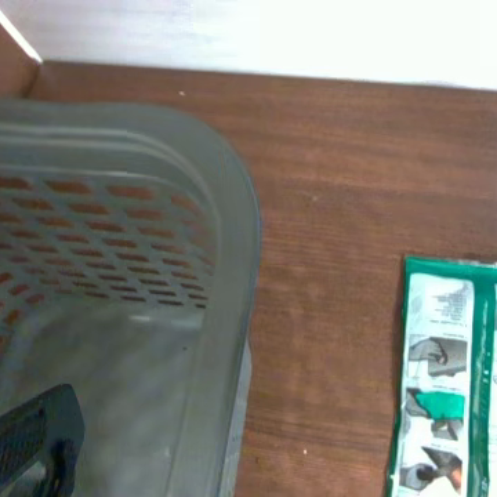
fingertips to the grey plastic basket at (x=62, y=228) along approach axis (meters) ... 0.192
L/R offset from the jaws to the green packet (meters; count right as positive) ... +0.162
the grey plastic basket horizontal side vs hand ... left
